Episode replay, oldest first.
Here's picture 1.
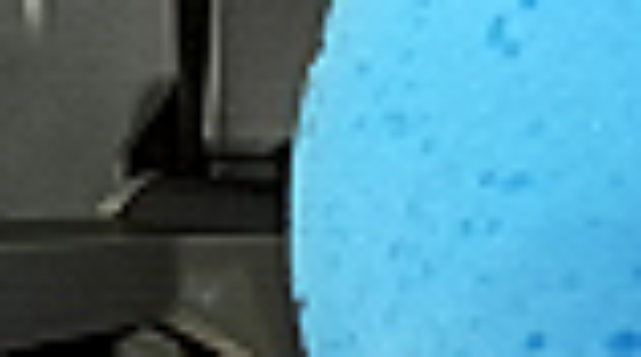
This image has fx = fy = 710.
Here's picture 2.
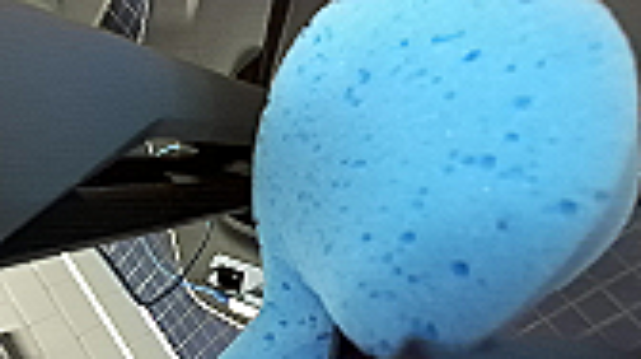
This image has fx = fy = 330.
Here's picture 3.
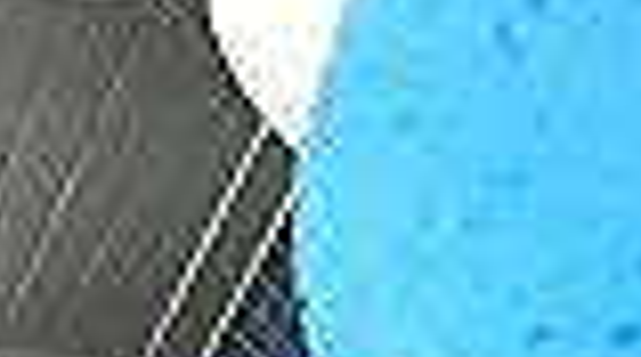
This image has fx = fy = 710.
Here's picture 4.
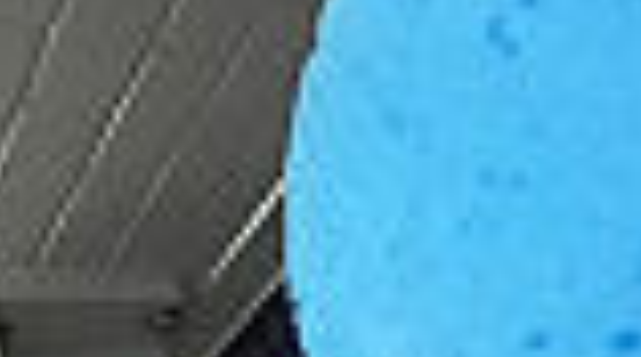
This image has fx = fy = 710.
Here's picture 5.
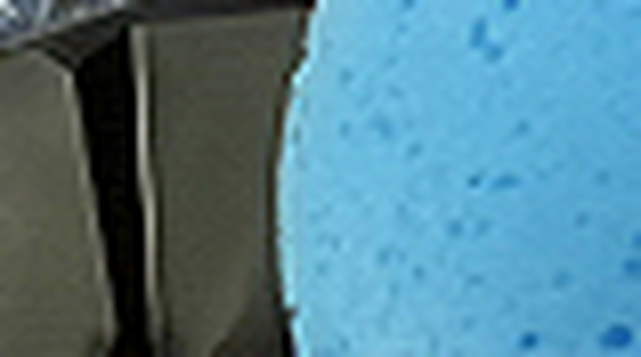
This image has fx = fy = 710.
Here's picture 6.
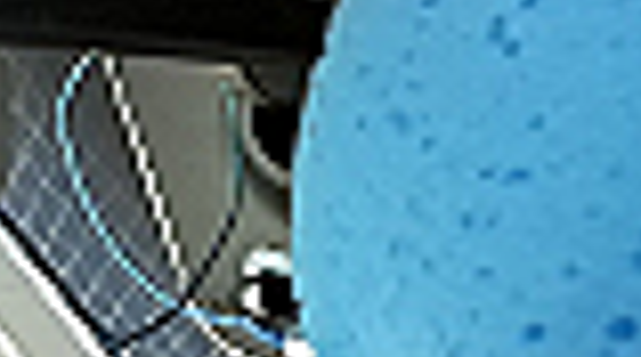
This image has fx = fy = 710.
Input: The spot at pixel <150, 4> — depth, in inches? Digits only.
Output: 6.4
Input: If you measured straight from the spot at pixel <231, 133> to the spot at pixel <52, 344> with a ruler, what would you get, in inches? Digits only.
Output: 29.3
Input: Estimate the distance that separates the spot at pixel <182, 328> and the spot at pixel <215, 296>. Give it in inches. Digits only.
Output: 20.2
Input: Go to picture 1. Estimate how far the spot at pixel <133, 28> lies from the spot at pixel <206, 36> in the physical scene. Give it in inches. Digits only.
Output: 1.9
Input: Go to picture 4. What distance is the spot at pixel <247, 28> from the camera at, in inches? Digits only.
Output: 26.0
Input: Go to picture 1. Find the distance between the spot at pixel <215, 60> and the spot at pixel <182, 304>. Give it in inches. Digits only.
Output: 10.1
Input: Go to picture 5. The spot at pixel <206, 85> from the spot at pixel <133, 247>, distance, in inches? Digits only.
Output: 4.9
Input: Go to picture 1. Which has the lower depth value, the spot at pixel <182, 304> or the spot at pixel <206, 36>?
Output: spot at pixel <182, 304>
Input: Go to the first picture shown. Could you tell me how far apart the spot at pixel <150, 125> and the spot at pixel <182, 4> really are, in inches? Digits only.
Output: 3.2
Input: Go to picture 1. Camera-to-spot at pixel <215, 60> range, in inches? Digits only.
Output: 19.6
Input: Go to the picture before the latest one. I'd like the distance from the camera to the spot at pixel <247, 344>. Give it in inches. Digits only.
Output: 18.8
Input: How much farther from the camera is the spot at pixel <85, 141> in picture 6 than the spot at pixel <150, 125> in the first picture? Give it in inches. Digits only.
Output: 18.9
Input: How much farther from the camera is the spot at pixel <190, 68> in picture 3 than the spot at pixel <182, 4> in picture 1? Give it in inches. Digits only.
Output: 19.3
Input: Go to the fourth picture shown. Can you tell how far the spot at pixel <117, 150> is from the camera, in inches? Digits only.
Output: 28.5
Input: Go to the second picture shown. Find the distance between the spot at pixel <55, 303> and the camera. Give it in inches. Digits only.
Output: 33.9
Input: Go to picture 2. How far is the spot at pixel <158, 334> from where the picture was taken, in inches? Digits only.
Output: 38.0
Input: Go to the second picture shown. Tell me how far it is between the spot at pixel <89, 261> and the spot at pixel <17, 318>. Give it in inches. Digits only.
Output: 8.4
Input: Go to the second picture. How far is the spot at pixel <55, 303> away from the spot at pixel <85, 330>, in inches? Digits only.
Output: 4.1
